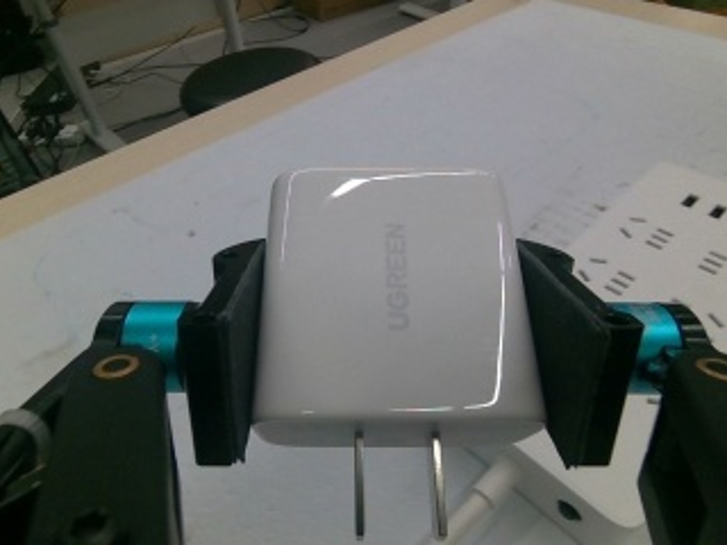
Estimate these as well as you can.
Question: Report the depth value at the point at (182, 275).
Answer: approximately 11.7 in

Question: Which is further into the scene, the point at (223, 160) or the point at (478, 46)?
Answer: the point at (478, 46)

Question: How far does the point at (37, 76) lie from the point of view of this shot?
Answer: approximately 87.3 in

